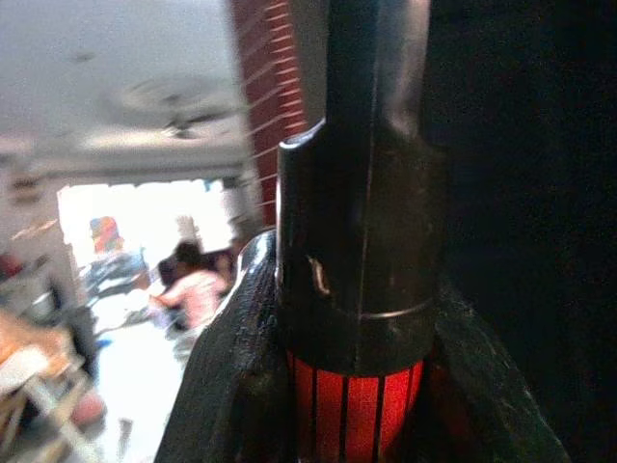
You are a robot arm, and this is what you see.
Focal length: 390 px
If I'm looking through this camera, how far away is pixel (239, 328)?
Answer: around 6.4 cm
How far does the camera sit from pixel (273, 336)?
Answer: around 6.3 cm
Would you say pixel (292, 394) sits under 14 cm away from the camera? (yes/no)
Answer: yes
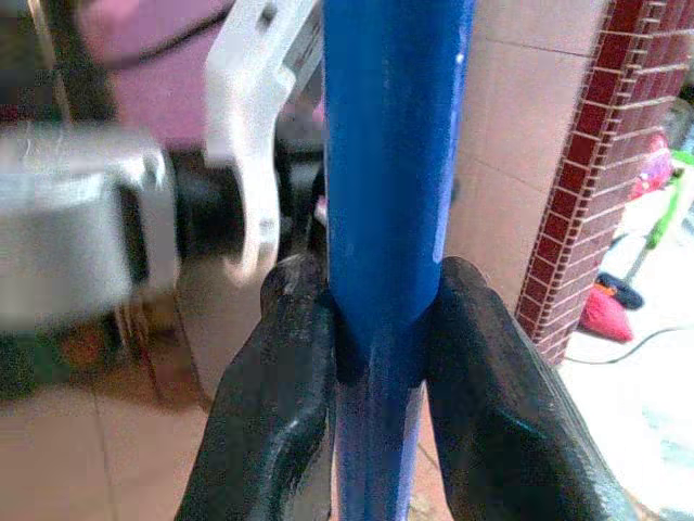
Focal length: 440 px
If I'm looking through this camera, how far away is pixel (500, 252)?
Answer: around 99.9 cm
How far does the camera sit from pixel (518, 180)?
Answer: around 90.4 cm
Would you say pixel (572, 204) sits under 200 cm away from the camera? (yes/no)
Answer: yes
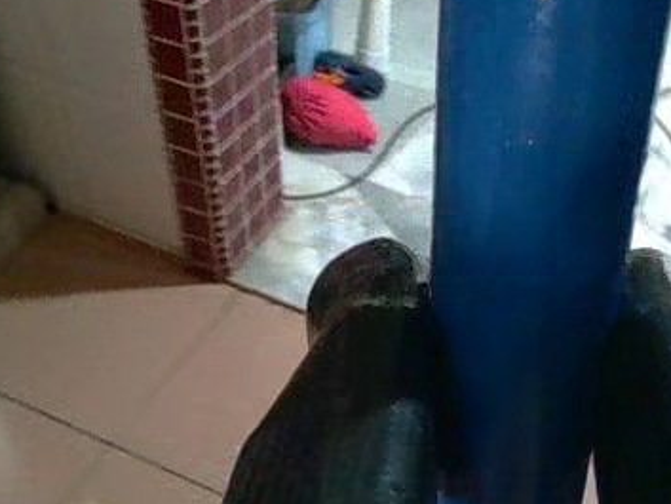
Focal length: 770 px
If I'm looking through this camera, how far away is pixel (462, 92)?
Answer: around 6.6 cm
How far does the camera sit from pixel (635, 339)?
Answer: around 7.4 cm
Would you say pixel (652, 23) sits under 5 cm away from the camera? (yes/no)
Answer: no
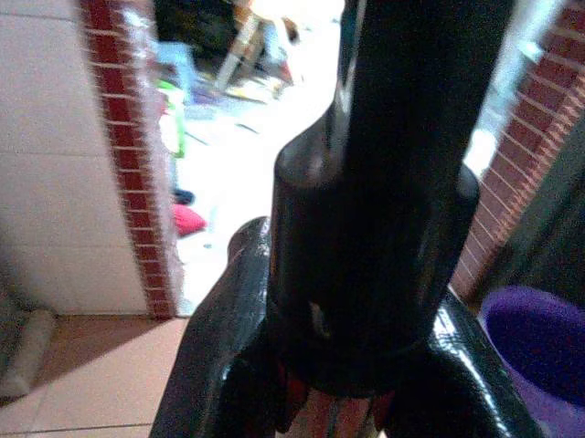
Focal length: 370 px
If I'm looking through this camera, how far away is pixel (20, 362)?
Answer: around 84.2 cm
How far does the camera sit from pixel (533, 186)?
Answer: around 91.4 cm
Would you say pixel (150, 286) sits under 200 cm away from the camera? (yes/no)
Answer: yes
